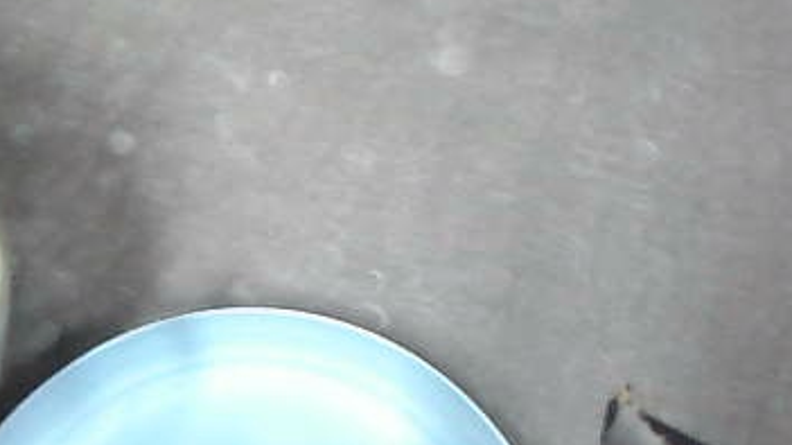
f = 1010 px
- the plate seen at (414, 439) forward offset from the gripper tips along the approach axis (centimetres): 18.3
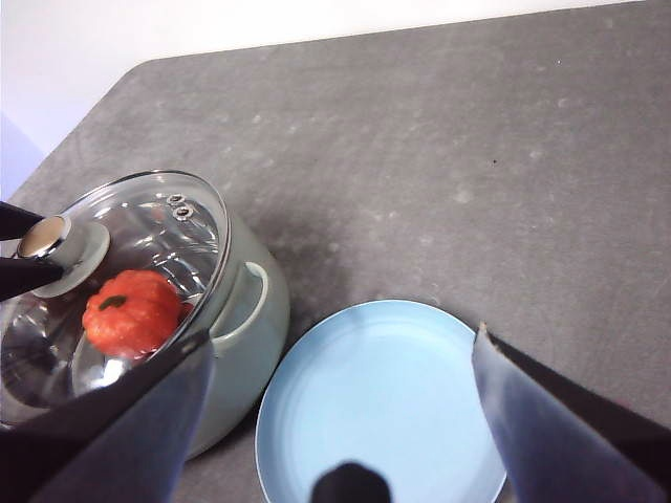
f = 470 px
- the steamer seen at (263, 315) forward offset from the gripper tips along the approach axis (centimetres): 18.3
